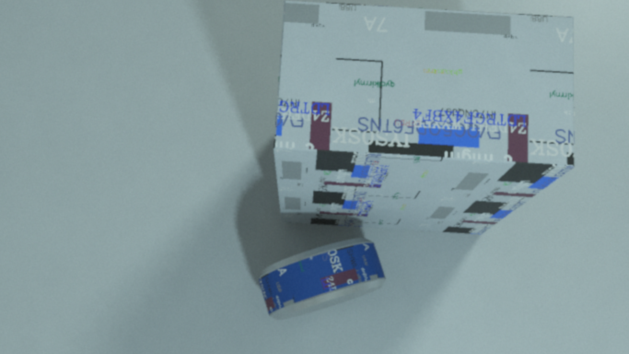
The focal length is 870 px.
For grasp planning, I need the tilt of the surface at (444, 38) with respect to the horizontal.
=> About 0°.
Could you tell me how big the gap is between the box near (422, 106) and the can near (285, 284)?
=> About 16 mm.
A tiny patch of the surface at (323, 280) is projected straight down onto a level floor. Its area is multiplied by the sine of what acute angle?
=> About 87°.
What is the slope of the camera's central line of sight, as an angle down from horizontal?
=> About 78°.
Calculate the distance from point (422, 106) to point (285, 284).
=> About 184 mm.
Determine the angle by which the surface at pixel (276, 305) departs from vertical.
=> About 32°.
